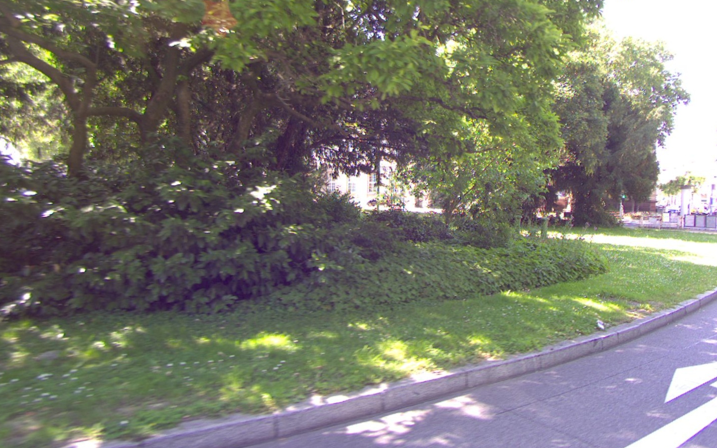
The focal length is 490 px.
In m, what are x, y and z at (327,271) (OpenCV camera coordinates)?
(-0.36, 0.53, 5.86)

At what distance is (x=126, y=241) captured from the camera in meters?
5.58

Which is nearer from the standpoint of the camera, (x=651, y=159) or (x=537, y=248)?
(x=537, y=248)

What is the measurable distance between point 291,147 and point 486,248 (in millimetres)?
7117

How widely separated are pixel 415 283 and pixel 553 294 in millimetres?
2156

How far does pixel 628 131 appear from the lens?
27565 millimetres

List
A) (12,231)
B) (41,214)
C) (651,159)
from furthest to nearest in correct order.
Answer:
(651,159), (12,231), (41,214)

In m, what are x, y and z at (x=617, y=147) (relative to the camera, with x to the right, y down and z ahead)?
(13.83, -3.95, 25.67)

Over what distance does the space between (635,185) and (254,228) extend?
26.4 meters

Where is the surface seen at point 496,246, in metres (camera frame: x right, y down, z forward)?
(2.64, 0.40, 9.31)

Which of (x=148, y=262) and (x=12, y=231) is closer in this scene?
(x=148, y=262)

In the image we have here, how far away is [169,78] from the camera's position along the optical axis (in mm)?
8145

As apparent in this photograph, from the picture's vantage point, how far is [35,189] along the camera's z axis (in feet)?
19.4

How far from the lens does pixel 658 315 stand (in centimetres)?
676

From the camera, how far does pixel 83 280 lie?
540 cm

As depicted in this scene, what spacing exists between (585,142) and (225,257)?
75.2ft

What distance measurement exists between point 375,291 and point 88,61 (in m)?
4.78

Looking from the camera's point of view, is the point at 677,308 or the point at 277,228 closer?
the point at 277,228

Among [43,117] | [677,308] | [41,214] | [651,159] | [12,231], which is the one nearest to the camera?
[41,214]

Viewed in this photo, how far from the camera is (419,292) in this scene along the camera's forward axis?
261 inches

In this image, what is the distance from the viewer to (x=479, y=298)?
21.8 ft

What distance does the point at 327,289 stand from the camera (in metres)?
6.00

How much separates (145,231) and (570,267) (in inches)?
286
